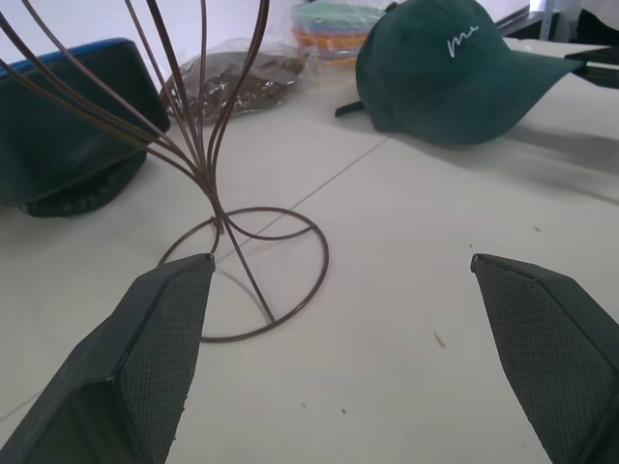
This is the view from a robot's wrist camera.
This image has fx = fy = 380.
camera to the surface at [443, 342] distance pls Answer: The depth is 24 centimeters.
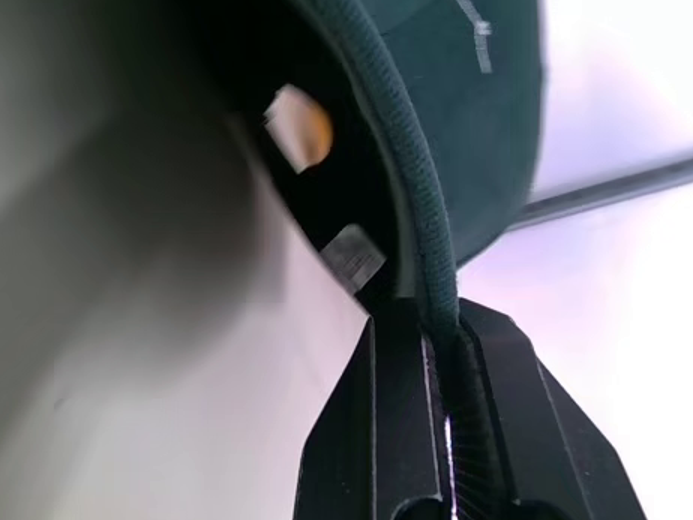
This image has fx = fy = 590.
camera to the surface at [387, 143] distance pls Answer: The depth is 8 centimeters.
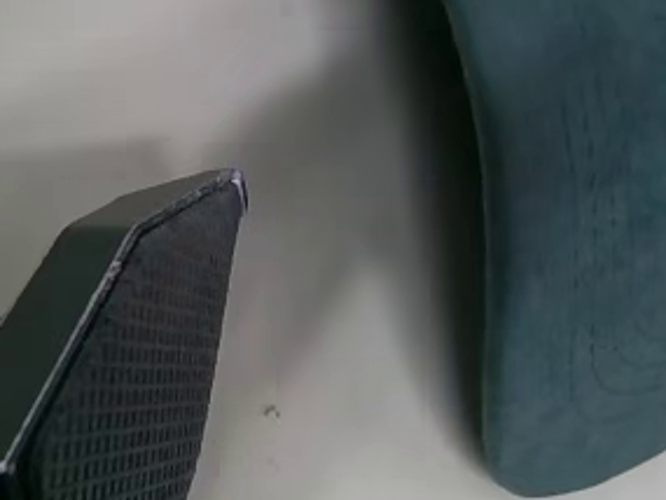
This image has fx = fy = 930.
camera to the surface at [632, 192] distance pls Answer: The depth is 17 centimeters.
